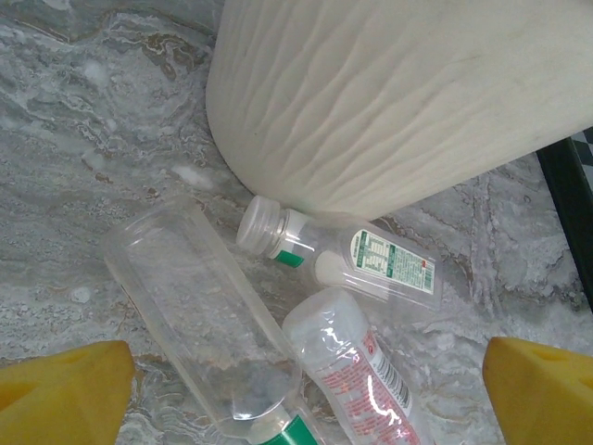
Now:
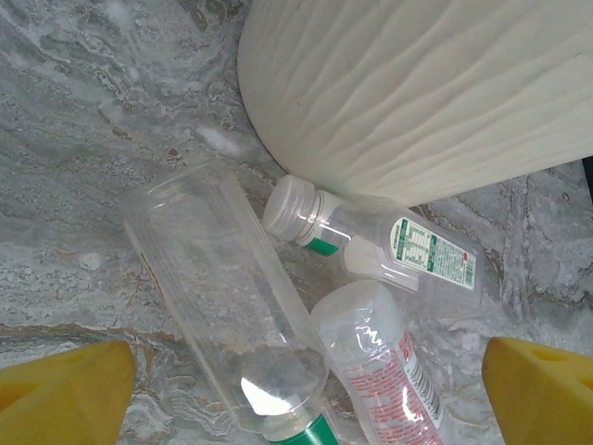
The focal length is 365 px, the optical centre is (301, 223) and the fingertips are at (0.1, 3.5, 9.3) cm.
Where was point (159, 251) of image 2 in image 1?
[142, 281]
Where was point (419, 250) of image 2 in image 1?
[378, 259]
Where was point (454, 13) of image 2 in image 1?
[358, 54]
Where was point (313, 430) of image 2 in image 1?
[290, 431]
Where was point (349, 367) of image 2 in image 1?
[320, 367]
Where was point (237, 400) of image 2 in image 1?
[221, 409]
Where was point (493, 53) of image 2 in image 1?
[392, 83]
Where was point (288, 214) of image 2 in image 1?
[257, 229]
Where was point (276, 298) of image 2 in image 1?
[254, 316]
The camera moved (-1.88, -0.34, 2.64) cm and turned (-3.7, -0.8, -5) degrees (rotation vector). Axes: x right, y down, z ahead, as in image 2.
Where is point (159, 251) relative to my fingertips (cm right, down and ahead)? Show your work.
Same point in image 1: (142, 281)
Lens distortion: small, but the shift is too small to rely on once the turn is undone
Estimated depth ≈ 17.7 cm
Right of the camera = (x - centre x) · depth / focal length = (159 - 301) · 17.7 / 365 = -6.9 cm
Down from the camera = (y - centre y) · depth / focal length = (251 - 223) · 17.7 / 365 = 1.4 cm
From the fingertips = (right, down, depth) - fingertips = (-6.9, 1.4, 17.7) - (0.1, 3.5, 9.3) = (-7.0, -2.1, 8.4) cm
If I closed now, would that point be between the fingertips? no
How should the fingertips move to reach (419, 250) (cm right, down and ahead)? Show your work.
Same point in image 1: (378, 259)
Lens distortion: small
Corrected for the turn = (378, 259) rotated by (3.7, 0.8, 5) degrees = (381, 242)
Shift in x = 381 - 419 = -38 px
Pixels from centre = 381 - 301 = 80 px
Depth = (focal length · move right - pixels from centre · move ahead) / shift = (365 · (-1.88) - 80 · 2.64) / (-38) = (-686.2 - 211.2) / (-38) = -897.4 / (-38) = 23.6 cm
Right of the camera = (x - centre x) · depth / focal length = (419 - 301) · 23.6 / 365 = 7.6 cm
Down from the camera = (y - centre y) · depth / focal length = (250 - 223) · 23.6 / 365 = 1.7 cm
From the fingertips = (right, down, depth) - fingertips = (7.6, 1.7, 23.6) - (0.1, 3.5, 9.3) = (7.5, -1.8, 14.3) cm
If I closed now, would that point be between the fingertips? no
